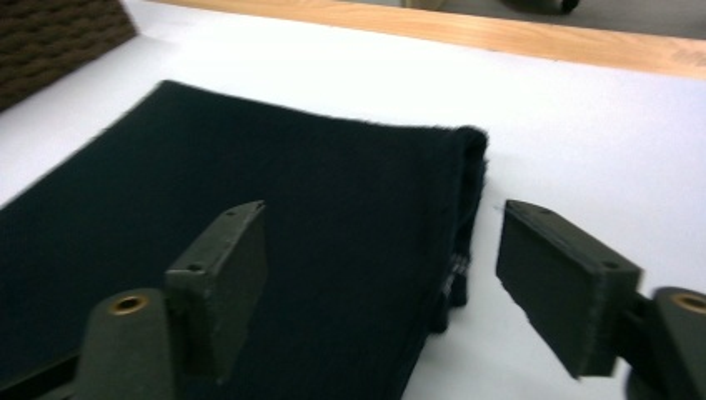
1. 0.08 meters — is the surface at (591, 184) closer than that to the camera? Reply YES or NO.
NO
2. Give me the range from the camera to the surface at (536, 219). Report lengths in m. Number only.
0.085
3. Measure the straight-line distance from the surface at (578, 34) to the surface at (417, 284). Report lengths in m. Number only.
0.309
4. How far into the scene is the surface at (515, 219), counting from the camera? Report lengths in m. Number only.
0.089
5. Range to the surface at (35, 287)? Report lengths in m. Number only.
0.190
